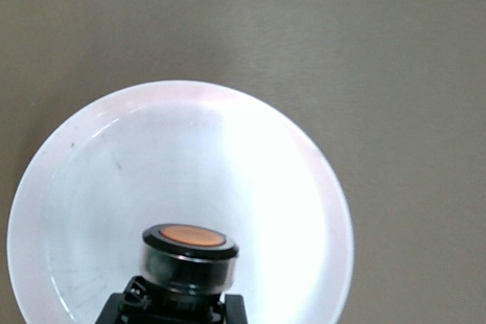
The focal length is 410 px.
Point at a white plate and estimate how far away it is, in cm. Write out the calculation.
Location: (199, 154)
Endpoints: (12, 207), (350, 228)
Size in the image = √((350 − 12)² + (228 − 207)²) = 339 px
Physical size ≈ 18.1 cm
Distance = focal length × physical size ÷ size in the image = 410 × 18.1 ÷ 339 = 21.9 cm
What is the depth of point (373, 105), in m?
0.223
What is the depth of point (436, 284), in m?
0.236
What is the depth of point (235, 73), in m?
0.220
